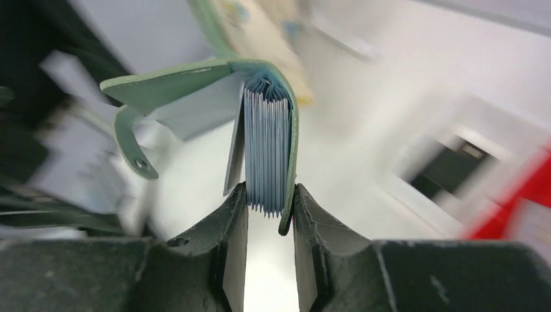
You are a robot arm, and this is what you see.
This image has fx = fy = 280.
Input: What's farther from the viewpoint: pixel [152, 159] or pixel [460, 106]?
Output: pixel [152, 159]
Input: How far is pixel [412, 192] to pixel [529, 24], in centimeters?
Output: 38.0
Input: How far back from the lens is pixel [529, 24], in centimeters?
Output: 48.2
Input: Pixel [412, 192] and pixel [140, 228]: which of them is farther from the lens?
Output: pixel [140, 228]
Input: Tell me the distance between the camera and pixel [150, 17]. In centimeters, please.
Output: 58.9
Input: How far away does pixel [39, 104] sit from the point where this was shot, in centimeters?
Output: 20.0
Input: Find the distance between pixel [460, 106] and pixel [140, 228]. In centimeters, please.
Output: 59.7
Input: What's the distance between pixel [150, 17] and pixel [39, 104], in centimeters?
Output: 47.6
